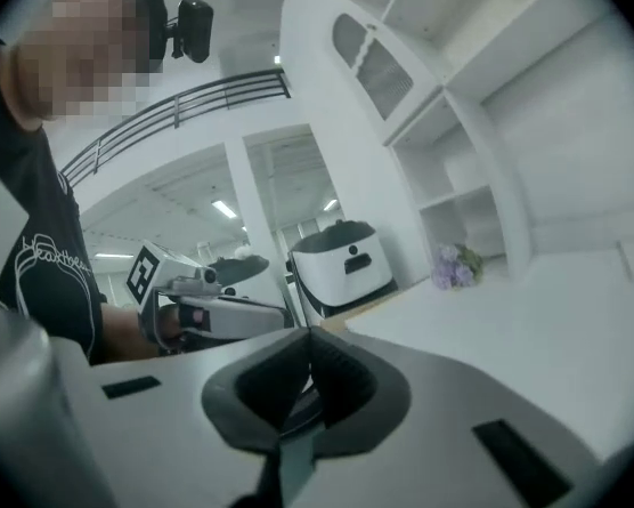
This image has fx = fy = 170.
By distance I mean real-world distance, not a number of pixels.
The segment joining the point at x=190, y=112 and the point at x=178, y=212 has a length of 187.2 centimetres.
The distance of the point at x=390, y=331 from the point at x=439, y=214 is about 46.2 centimetres.
Between the point at x=265, y=144 and the point at x=324, y=296, the greater distance from the camera belongs to the point at x=265, y=144.
The vector from the point at x=324, y=296 to the point at x=322, y=285 has a length of 5.6 centimetres.
